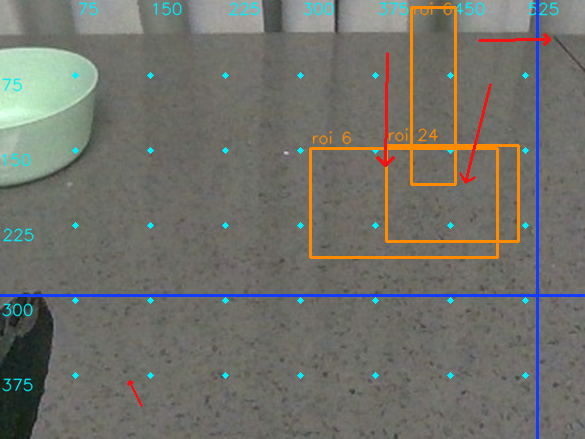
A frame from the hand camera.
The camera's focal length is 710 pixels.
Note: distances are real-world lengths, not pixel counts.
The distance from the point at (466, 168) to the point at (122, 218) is 21 cm.
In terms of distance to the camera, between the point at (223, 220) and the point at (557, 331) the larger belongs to the point at (223, 220).
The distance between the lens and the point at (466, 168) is 45 cm.
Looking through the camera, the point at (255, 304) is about 34 cm away.
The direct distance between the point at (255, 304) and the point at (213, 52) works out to 32 cm.
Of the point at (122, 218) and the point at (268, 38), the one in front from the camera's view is the point at (122, 218).
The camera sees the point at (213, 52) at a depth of 60 cm.
